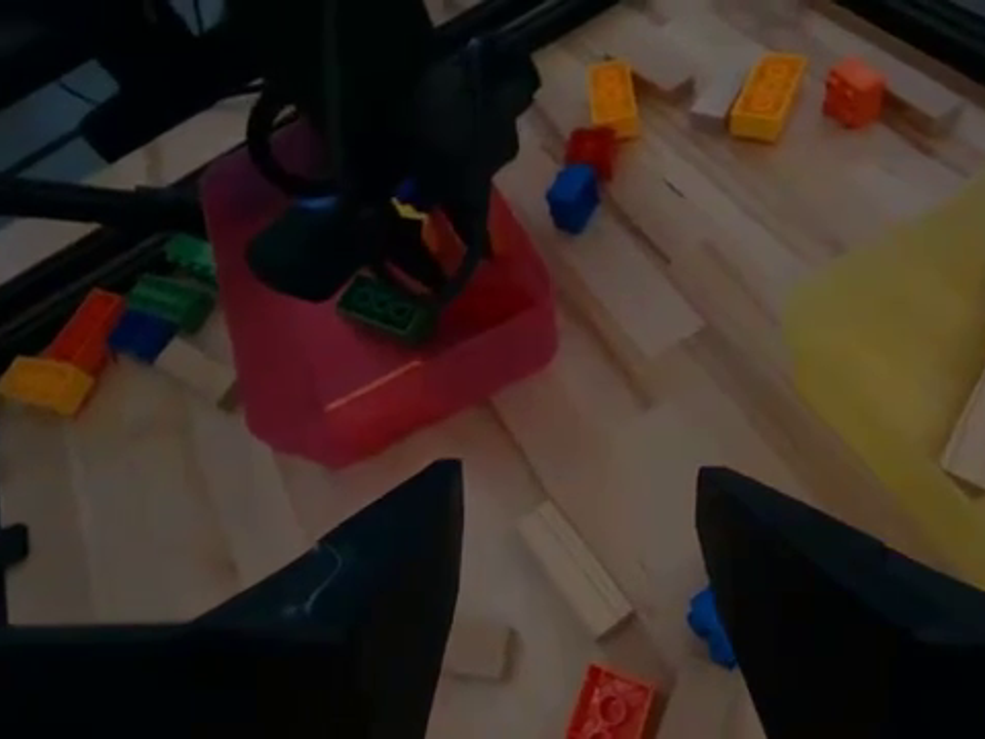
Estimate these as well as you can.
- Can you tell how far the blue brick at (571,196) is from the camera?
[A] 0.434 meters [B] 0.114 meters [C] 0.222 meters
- A
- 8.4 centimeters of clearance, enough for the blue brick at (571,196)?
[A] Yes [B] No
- A
